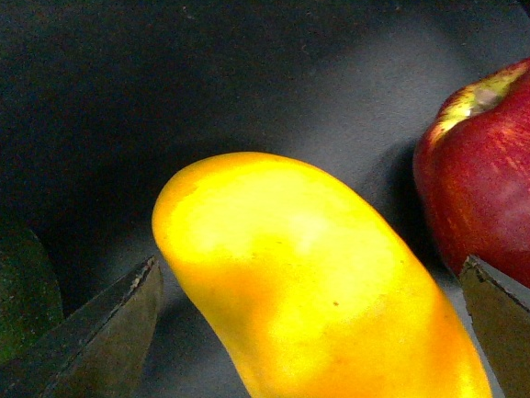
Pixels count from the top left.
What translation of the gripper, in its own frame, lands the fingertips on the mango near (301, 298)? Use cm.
0 cm left, 0 cm down and 1 cm back
